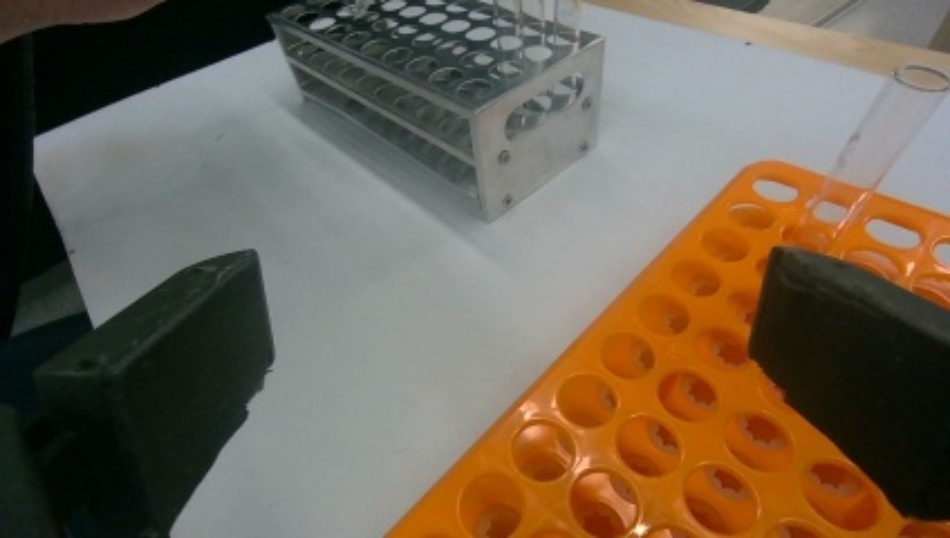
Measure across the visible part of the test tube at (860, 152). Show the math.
Physical span ≈ 1.5 cm
Endpoints: (847, 143), (885, 170)
Span in pixels = √((885 - 847)² + (170 - 143)²) = 47 px
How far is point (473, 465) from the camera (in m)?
0.148
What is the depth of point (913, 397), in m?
0.061
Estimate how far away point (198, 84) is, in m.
0.475
